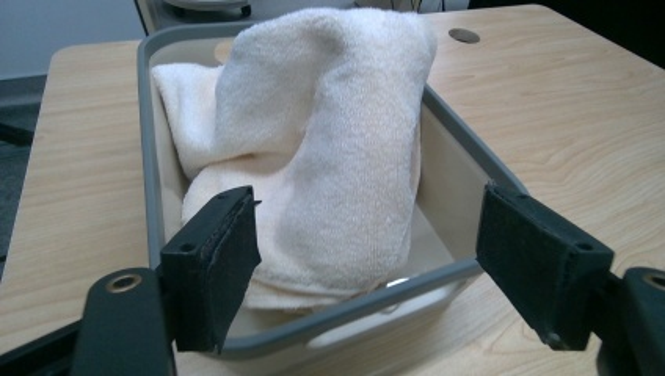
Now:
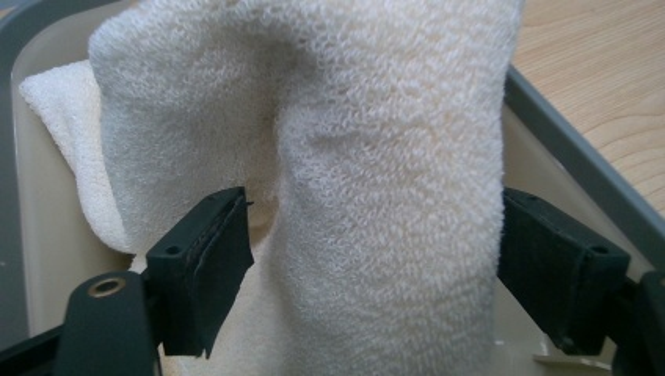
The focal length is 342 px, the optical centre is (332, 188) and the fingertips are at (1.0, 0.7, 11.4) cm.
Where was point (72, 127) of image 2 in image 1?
[182, 92]
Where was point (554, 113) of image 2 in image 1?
[464, 124]
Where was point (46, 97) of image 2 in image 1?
[168, 75]
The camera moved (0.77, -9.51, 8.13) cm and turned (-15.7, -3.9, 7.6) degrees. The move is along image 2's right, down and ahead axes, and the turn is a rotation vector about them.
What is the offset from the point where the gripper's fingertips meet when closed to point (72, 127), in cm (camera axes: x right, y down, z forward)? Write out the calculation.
In image 1: (182, 92)
Lens distortion: small
Without the rotation = (182, 92) rotated by (15.7, 3.9, -7.6) degrees = (175, 7)
Disparity in y = 7 − 127 = -120 px
Pixels from centre = 7 − 188 = -181 px
Depth = (focal length × move down − pixels from centre × move ahead) ÷ disparity = (342 × (-9.51) − (-181) × 8.13) ÷ (-120) = (-3252.42 − (-1471.53)) ÷ (-120) = -1780.89 ÷ (-120) = 14.8 cm
Right of the camera ≈ -11.4 cm
Down from the camera ≈ -2.7 cm
Offset = (right, down, depth) − fingertips = (-11.4, -2.7, 14.8) − (1.0, 0.7, 11.4) = (-12.4, -3.4, 3.4) cm
Between the fingers? no
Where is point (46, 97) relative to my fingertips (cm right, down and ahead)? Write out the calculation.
In image 1: (168, 75)
Lens distortion: small
Without the rotation = (168, 75) rotated by (15.7, 3.9, -7.6) degrees = (156, -11)
Disparity in x = 156 − 46 = 110 px
Pixels from centre = 156 − 332 = -176 px
Depth = (focal length × move right − pixels from centre × move ahead) ÷ disparity = (342 × 0.77 − (-176) × 8.13) ÷ 110 = (263.34 − (-1430.88)) ÷ 110 = 1694.22 ÷ 110 = 15.4 cm
Right of the camera ≈ -13.1 cm
Down from the camera ≈ -4.1 cm
Offset = (right, down, depth) − fingertips = (-13.1, -4.1, 15.4) − (1.0, 0.7, 11.4) = (-14.1, -4.8, 4.0) cm
Between the fingers? no
